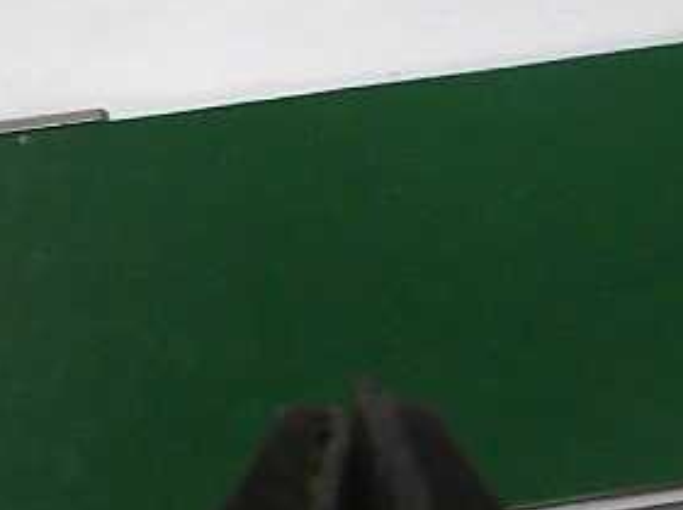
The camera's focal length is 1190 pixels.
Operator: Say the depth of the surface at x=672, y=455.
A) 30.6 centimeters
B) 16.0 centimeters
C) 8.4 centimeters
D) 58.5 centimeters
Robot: A)
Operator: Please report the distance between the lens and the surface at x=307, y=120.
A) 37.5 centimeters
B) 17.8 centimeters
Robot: A)
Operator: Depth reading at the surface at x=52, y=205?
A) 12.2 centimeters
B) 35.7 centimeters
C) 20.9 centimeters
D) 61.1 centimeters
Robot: B)
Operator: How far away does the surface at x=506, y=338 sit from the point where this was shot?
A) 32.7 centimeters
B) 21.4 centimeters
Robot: A)
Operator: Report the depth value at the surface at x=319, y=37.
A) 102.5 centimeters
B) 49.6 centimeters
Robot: B)
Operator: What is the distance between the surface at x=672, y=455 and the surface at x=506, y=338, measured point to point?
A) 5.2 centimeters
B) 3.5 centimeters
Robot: A)
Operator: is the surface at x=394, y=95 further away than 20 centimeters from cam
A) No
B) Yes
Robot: B)
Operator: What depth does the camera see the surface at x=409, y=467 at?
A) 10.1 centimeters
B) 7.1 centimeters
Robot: A)
